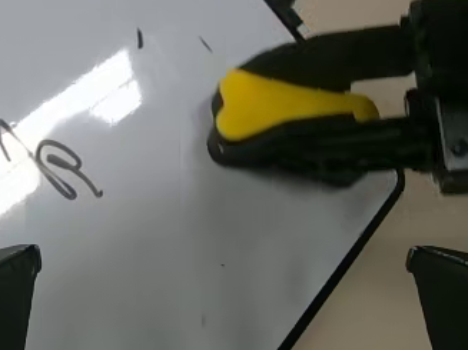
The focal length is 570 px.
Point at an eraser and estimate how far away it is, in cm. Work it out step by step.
Pixel: (288, 107)
Edge pixels: (221, 105), (374, 105)
Size in pixels = 374 − 221 = 153 px
Actual size ≈ 5.9 cm
Depth = focal length × actual size ÷ size in pixels = 570 × 5.9 ÷ 153 = 22.0 cm
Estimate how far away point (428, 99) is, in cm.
18.7
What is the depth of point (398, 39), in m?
0.20
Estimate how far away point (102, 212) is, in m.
0.19
